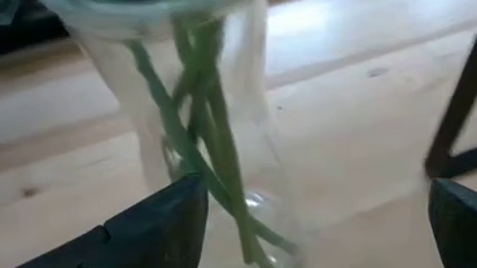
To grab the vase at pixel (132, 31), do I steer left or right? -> Left
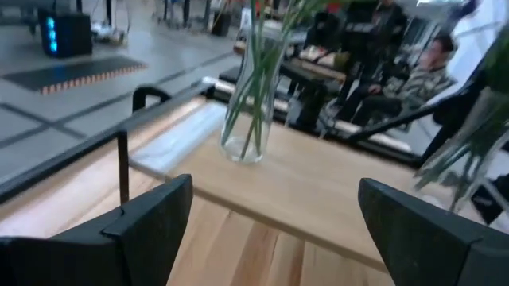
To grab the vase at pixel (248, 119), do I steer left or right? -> Left
